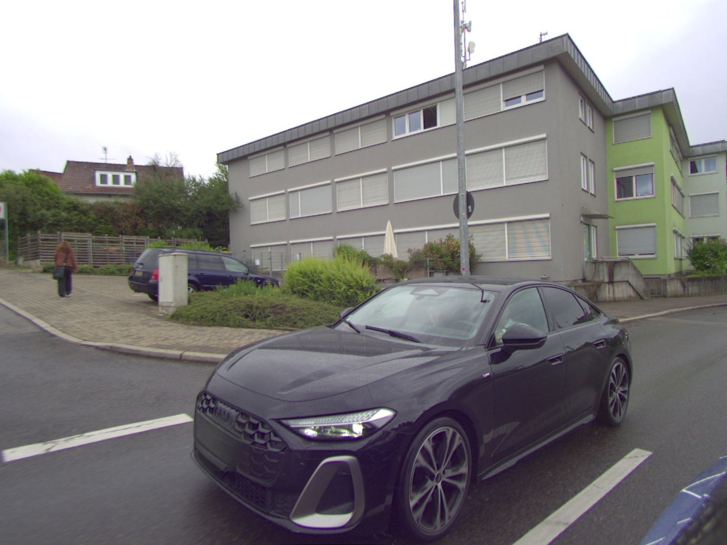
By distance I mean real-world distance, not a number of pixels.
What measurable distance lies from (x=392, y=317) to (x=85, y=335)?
20.1 ft

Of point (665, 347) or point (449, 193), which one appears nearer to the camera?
point (665, 347)

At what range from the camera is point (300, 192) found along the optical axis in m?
28.1

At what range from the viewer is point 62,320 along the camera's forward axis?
9.11 m

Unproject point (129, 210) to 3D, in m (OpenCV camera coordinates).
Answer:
(-15.69, -4.04, 29.23)

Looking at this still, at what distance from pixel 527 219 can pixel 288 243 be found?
48.9 feet

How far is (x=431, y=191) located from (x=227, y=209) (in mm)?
17300

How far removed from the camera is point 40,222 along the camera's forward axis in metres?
24.9

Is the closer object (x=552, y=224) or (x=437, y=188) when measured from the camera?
(x=552, y=224)

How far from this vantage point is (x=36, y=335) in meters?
7.80

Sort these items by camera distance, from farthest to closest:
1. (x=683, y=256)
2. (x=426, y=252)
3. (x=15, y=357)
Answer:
1. (x=683, y=256)
2. (x=426, y=252)
3. (x=15, y=357)

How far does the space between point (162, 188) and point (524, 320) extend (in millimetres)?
30008

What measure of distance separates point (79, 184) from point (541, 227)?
3642 cm

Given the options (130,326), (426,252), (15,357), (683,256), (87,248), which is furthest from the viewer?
(683,256)

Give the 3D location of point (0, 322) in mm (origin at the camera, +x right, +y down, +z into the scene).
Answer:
(-7456, 994, 8812)

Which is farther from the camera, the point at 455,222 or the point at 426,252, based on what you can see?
the point at 455,222

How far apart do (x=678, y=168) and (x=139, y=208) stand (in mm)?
35917

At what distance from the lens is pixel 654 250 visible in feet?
84.4

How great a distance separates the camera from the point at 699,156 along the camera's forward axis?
37502 mm

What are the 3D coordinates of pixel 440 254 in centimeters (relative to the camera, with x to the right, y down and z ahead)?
(305, -70, 1831)

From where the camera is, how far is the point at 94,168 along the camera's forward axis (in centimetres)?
3719

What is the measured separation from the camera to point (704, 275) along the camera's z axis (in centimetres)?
2688

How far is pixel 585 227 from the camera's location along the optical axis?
852 inches
